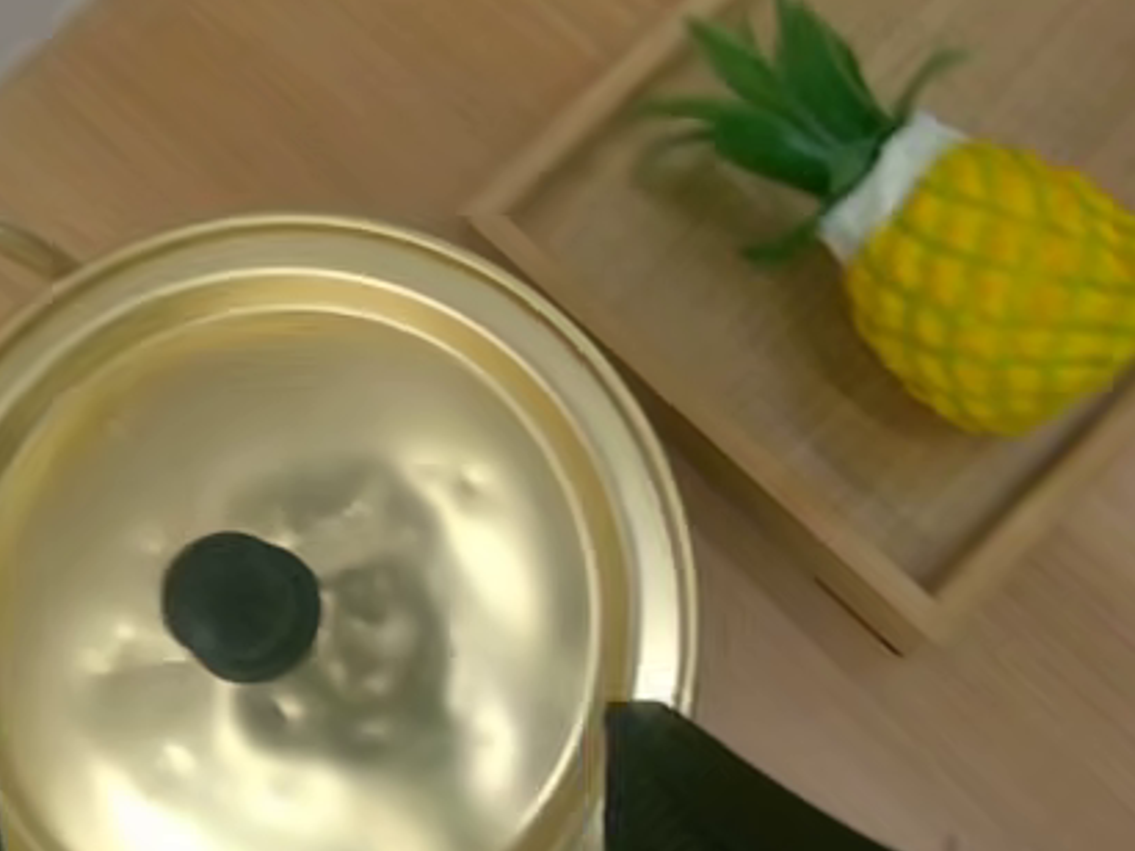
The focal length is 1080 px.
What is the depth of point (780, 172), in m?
0.252
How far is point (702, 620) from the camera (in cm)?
27.8
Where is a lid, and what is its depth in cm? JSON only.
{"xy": [274, 415], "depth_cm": 22.1}
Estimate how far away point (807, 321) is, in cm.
28.7
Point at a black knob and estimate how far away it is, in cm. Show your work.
Pixel: (236, 595)
Opposite edges: (193, 654), (290, 557)
Apparent span = √((290 − 193)² + (654 − 557)²) = 137 px
Physical span ≈ 2.5 cm
Depth = focal length × physical span ÷ apparent span = 1080 × 2.5 ÷ 137 = 19.7 cm
